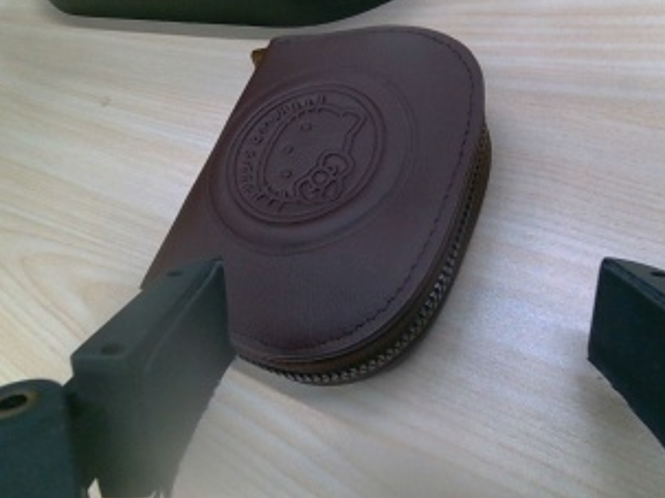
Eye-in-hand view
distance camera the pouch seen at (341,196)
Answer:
5 in
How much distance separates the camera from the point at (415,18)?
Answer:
7 in
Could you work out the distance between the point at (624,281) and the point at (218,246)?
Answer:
4 in
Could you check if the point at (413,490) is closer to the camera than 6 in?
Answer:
yes
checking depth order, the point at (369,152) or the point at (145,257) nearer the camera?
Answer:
the point at (369,152)
